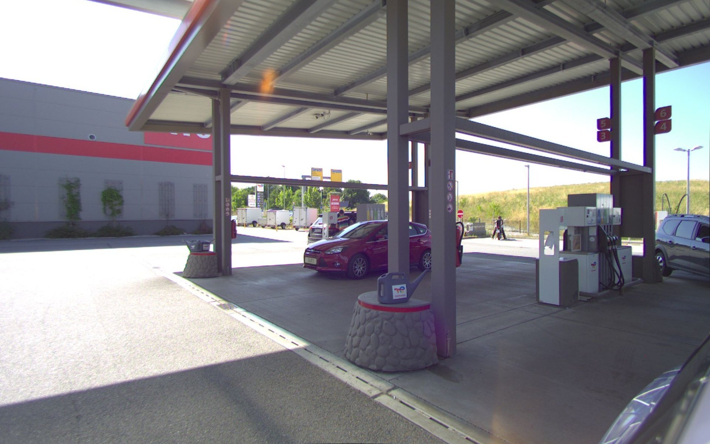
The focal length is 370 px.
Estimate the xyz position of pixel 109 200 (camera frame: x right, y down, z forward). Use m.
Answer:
(-16.10, -1.12, 24.51)

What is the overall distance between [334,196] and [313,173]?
25632 mm

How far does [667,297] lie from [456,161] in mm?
6195

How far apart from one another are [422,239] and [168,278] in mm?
6788

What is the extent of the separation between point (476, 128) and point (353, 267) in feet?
17.3

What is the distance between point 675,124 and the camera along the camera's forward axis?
8656 millimetres

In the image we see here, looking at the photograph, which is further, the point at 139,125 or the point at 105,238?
the point at 105,238

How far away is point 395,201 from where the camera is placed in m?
4.53

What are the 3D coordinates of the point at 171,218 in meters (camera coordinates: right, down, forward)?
(-13.15, 0.01, 26.99)

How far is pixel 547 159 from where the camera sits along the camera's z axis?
6899 mm

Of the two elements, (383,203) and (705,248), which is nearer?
(705,248)

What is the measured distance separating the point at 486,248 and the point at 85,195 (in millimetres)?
24980

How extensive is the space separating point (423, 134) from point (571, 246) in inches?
190

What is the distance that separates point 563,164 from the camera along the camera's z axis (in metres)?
7.50

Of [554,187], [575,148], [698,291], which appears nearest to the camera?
[575,148]

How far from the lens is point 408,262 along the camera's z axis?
4.56 meters

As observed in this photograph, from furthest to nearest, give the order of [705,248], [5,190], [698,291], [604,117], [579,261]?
[5,190] → [604,117] → [705,248] → [698,291] → [579,261]

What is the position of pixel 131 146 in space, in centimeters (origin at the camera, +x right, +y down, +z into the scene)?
(-1517, -474, 2546)

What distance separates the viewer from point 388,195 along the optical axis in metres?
4.63

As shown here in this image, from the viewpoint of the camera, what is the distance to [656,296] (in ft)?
23.7

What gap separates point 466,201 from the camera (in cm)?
6191

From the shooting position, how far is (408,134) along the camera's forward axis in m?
4.57
